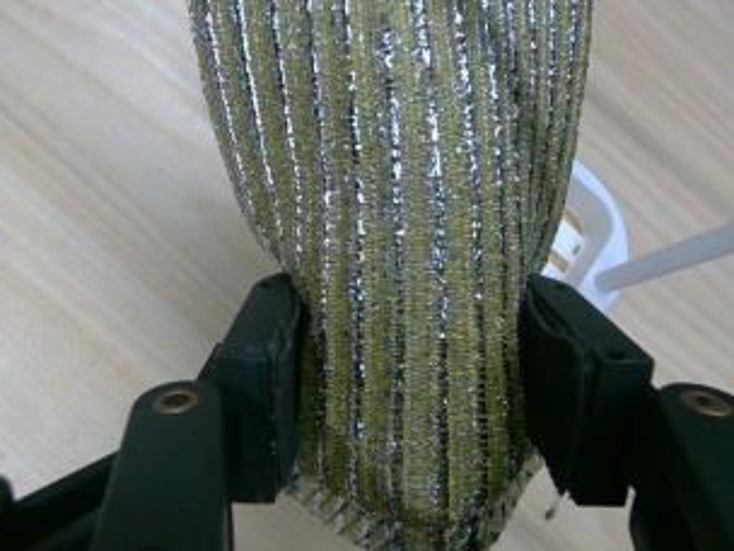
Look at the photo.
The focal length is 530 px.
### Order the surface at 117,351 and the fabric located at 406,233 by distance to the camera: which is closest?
fabric located at 406,233

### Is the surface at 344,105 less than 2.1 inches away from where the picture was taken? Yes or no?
no

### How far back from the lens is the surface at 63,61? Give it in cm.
17.8

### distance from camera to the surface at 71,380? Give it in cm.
15.5

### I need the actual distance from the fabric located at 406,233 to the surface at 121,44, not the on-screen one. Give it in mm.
161

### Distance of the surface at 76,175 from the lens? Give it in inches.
6.7

